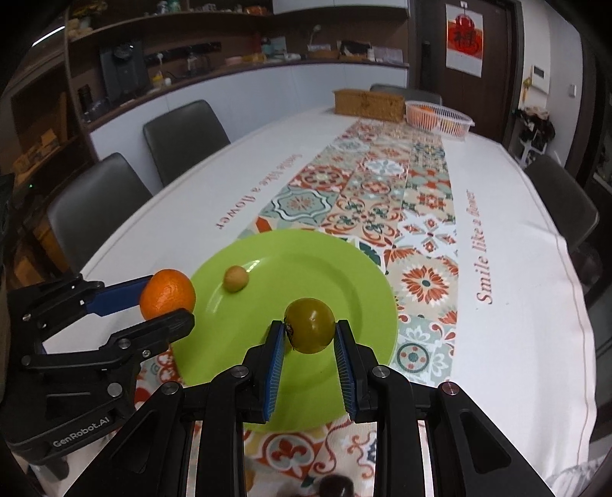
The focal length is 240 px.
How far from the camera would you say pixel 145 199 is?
66.3 cm

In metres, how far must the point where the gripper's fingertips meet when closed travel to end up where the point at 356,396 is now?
0.063

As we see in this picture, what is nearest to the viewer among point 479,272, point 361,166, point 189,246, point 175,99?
point 479,272

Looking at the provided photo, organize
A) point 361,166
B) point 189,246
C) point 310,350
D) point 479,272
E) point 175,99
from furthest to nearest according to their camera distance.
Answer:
1. point 175,99
2. point 361,166
3. point 189,246
4. point 479,272
5. point 310,350

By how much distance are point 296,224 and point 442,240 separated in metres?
0.208

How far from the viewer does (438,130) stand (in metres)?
0.624

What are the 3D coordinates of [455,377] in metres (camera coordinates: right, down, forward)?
(0.137, 0.108, 0.171)

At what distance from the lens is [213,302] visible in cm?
23.5

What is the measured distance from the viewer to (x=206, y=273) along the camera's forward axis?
0.250 meters

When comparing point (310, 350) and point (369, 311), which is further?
point (369, 311)

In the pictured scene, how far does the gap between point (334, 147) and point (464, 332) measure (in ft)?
1.595

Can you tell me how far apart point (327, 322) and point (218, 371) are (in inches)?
5.29

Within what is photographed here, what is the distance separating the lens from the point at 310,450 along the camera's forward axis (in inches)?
5.68

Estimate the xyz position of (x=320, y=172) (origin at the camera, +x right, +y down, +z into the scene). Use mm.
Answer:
(21, -174, 431)

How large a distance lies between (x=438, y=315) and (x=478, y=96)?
2.242m

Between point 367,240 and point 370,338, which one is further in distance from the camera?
point 367,240

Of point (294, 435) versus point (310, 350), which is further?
point (294, 435)

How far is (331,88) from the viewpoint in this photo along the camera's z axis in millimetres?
1434

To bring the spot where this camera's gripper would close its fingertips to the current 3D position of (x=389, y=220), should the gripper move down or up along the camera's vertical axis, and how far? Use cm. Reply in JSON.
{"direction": "up", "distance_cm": 9.7}

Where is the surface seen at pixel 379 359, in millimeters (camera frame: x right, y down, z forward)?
(57, 79, 177)

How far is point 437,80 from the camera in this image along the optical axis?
52.59 inches

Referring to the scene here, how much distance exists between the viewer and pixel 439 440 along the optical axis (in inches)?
1.91

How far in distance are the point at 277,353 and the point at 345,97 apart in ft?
2.960

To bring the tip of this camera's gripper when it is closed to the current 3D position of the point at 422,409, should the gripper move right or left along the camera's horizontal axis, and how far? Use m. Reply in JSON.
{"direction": "right", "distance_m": 0.037}

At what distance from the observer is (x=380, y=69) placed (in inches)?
46.91

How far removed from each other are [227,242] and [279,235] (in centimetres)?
8.2

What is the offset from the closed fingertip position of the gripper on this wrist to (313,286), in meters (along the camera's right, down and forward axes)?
(0.002, -0.012, 0.117)
